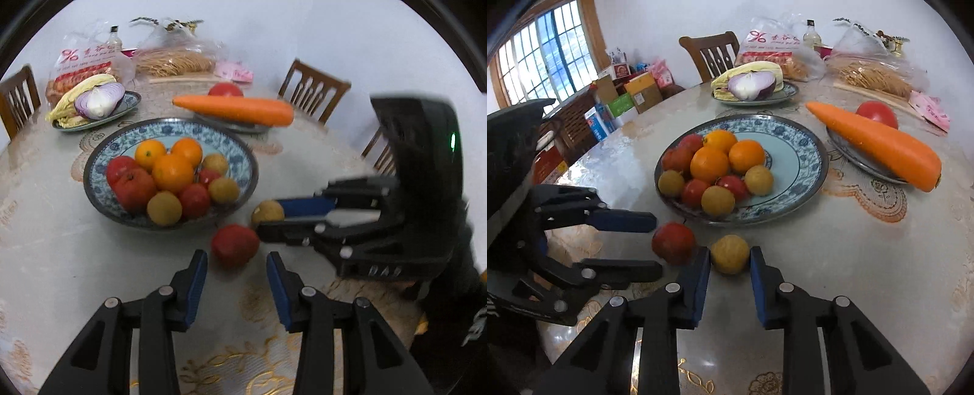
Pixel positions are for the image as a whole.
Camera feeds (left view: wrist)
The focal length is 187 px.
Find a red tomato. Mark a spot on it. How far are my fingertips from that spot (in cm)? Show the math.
Where the fingertips would meet: pixel (235, 256), depth ≈ 13.1 cm
Red tomato: pixel (235, 243), depth ≈ 11.6 cm
Ahead = object depth - fingertip depth = 11.6 - 13.1 = -1.5 cm
Right of the fingertips ≈ 0.0 cm
Down from the fingertips ≈ -1.2 cm
Distance = √(ahead² + right² + down²) = √((-1.5)² + 0.0² + (-1.2)²) = 1.9 cm
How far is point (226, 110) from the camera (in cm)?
23.8
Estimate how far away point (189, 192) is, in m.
0.13
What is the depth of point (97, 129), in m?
0.21
